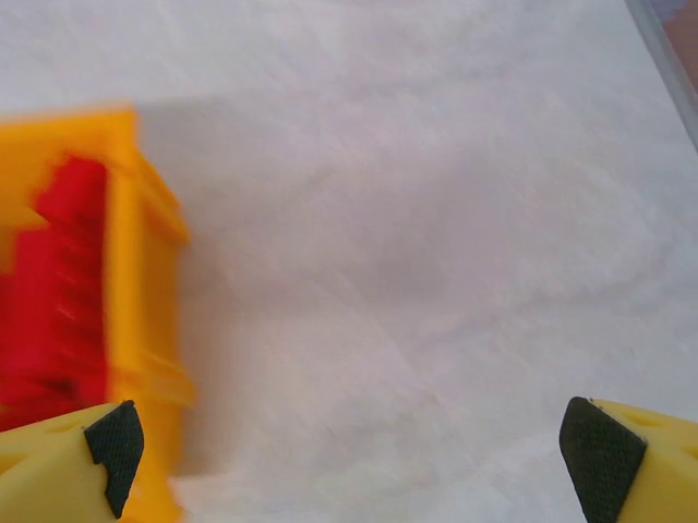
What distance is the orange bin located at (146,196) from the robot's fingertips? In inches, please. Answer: ~6.0 inches
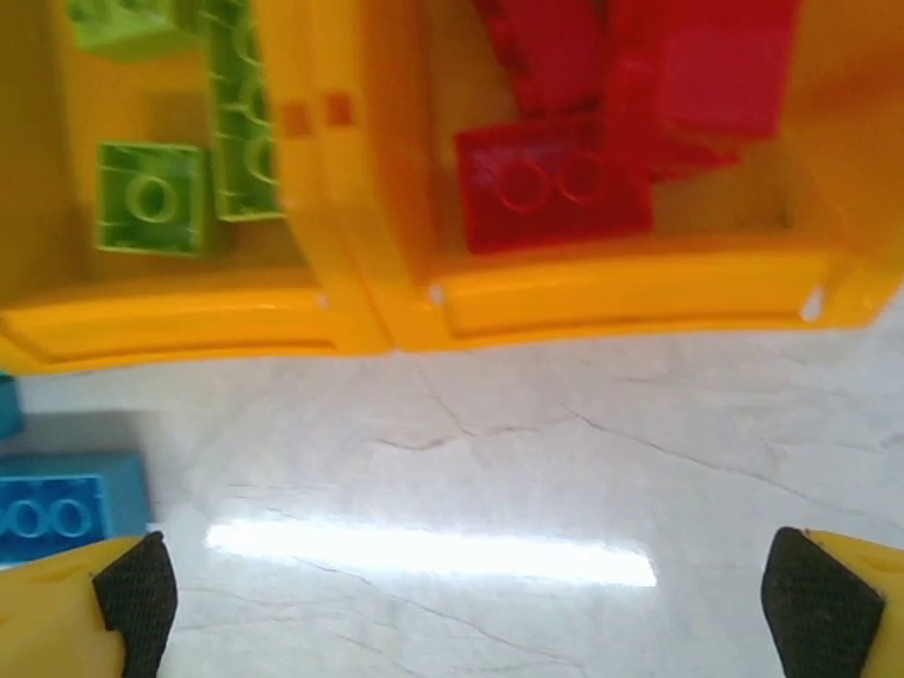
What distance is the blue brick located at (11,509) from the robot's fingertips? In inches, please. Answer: ~7.9 inches
